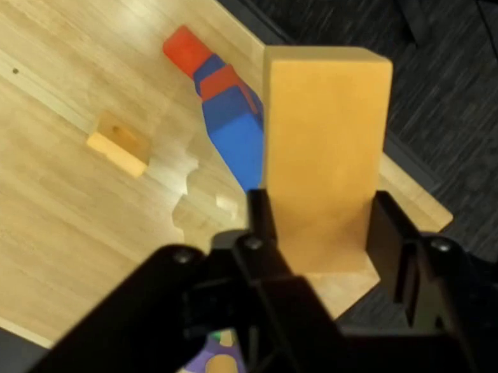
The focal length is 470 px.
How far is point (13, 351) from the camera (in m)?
2.017
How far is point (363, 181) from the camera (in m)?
0.168
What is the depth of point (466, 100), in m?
1.728
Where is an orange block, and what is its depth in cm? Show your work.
Pixel: (327, 124)
Endpoints: (264, 159), (379, 161)
Apparent size = sqrt((379 - 264)^2 + (161 - 159)^2) = 115 px
True size ≈ 4.1 cm
Depth = focal length * true size / apparent size = 470 * 4.1 / 115 = 16.8 cm
